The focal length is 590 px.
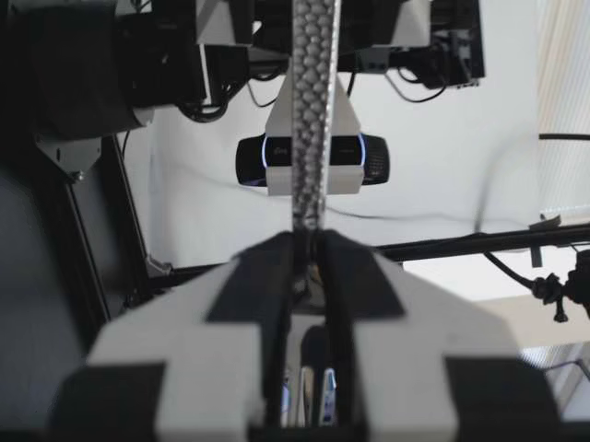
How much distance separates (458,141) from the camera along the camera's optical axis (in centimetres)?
86.4

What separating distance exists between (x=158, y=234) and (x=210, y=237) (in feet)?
0.264

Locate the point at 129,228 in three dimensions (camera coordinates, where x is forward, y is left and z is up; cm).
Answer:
(74.6, 23.3, -1.4)

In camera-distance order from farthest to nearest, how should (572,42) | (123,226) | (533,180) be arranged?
(572,42) > (533,180) > (123,226)

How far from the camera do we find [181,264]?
2.909 ft

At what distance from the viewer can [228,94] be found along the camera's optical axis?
0.561 meters

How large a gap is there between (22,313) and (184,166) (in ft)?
1.476

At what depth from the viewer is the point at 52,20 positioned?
1.620 ft

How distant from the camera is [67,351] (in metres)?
0.546

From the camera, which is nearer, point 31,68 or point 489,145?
point 31,68

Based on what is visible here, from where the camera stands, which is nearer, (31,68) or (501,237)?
(31,68)

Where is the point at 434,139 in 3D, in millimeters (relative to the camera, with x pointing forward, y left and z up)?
(866, -178, 116)

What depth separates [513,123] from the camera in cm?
86.0

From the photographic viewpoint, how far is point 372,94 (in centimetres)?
86.7

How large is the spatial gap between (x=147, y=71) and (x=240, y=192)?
369mm

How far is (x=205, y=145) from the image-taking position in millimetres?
889

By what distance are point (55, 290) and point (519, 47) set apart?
699 mm

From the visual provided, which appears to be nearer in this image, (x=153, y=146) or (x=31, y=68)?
(x=31, y=68)

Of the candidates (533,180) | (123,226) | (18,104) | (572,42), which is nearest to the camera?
(18,104)

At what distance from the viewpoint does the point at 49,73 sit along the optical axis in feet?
1.603

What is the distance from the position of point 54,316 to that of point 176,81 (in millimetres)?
238

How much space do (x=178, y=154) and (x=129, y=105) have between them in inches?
14.73

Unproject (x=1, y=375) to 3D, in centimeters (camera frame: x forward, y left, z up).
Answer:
(43.3, 23.0, -11.6)
